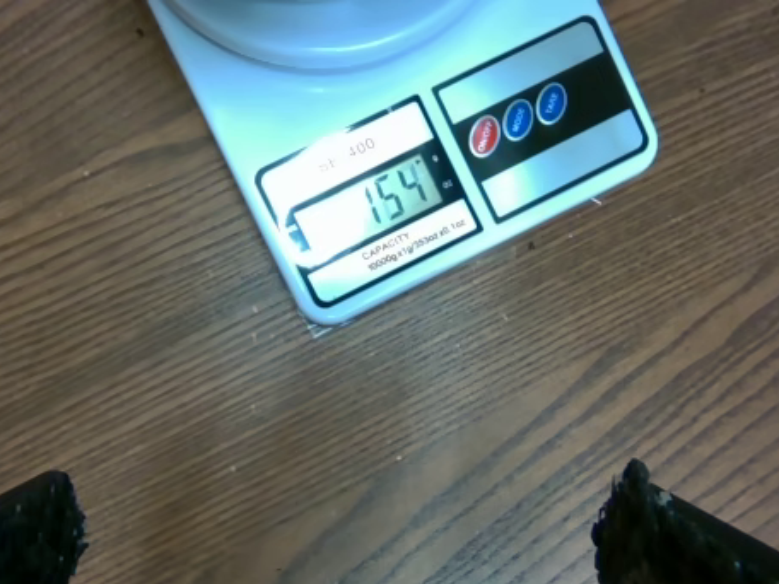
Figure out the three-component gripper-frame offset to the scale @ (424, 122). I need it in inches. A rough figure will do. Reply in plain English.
1 in right, 2 in up and 6 in forward from the fingertips.
